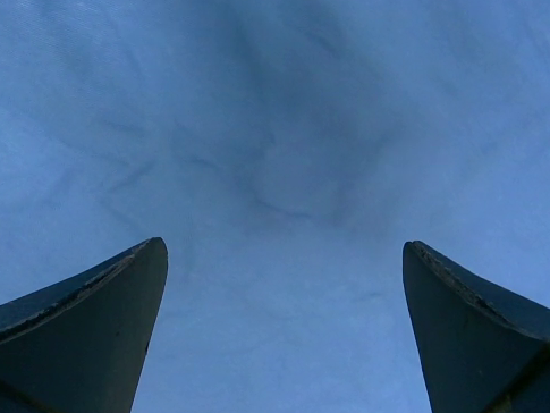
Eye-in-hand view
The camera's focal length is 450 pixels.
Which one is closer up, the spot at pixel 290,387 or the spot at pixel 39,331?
The spot at pixel 39,331
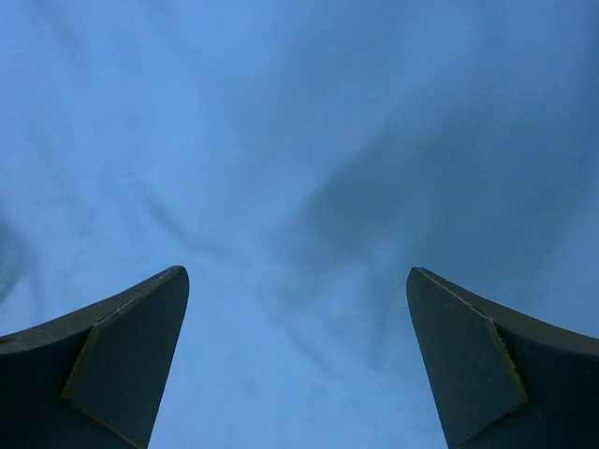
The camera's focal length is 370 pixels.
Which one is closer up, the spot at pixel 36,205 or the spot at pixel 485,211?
The spot at pixel 485,211
